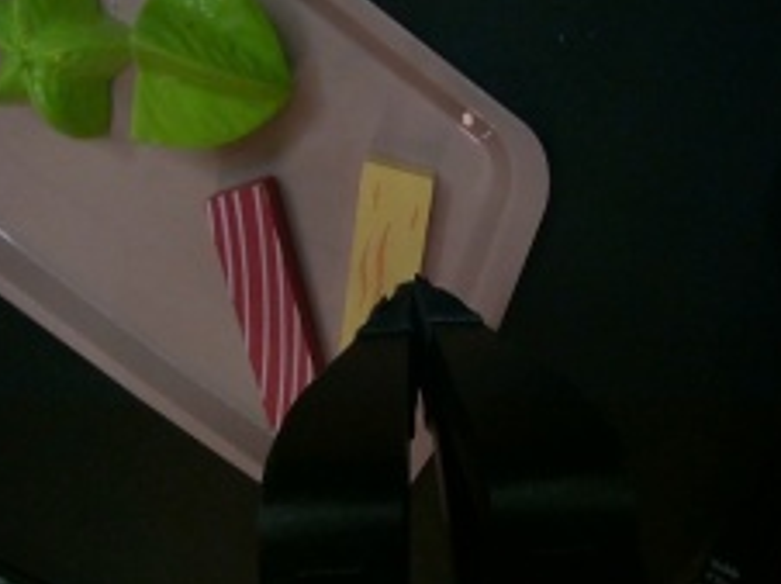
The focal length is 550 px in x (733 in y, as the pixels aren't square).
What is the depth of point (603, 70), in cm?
17.9
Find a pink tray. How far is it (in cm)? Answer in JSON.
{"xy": [84, 219], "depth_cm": 21.9}
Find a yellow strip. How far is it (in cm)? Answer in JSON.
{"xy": [388, 236], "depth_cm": 19.2}
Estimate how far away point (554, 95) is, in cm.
18.3
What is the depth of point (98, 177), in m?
0.214
